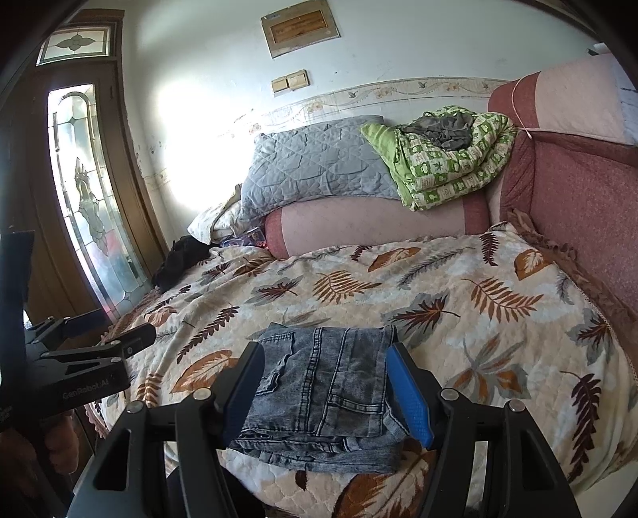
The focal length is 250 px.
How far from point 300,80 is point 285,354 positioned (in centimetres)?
108.1

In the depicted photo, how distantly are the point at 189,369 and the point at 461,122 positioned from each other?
96.4cm

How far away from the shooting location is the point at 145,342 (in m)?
0.15

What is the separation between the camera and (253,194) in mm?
833

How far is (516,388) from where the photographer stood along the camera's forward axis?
226 mm

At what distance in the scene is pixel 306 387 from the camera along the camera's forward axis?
281 millimetres

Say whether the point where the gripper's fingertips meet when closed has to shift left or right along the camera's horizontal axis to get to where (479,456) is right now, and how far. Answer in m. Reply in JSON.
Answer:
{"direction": "right", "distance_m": 0.172}

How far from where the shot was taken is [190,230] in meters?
0.98

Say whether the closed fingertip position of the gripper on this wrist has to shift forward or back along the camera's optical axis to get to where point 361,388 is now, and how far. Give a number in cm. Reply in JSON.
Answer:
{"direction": "forward", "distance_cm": 14.8}

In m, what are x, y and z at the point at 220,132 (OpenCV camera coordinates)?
(-0.520, -0.753, 0.990)

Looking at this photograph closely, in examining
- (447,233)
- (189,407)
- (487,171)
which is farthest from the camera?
(447,233)

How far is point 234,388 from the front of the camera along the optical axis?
0.09m

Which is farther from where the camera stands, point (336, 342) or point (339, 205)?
point (339, 205)

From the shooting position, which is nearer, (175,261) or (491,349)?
(491,349)

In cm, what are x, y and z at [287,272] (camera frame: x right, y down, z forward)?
(-10.9, -2.8, 73.3)

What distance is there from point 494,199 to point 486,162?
13.7 centimetres

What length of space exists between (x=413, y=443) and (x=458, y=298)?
30.1cm

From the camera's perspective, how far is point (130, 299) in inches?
42.01

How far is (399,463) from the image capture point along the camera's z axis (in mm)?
209

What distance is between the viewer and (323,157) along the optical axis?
2.463 feet

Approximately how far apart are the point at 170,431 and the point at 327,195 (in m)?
0.81

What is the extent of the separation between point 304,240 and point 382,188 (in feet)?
1.05

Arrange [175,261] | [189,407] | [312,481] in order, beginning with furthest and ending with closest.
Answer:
[175,261] → [312,481] → [189,407]

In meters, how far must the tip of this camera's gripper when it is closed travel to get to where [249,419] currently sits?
0.19

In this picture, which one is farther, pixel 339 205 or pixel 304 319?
pixel 339 205

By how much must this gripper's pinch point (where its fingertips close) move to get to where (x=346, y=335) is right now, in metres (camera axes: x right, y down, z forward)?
(0.031, 0.040, 0.215)

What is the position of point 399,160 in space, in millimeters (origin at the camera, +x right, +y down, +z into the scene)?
(212, -342, 610)
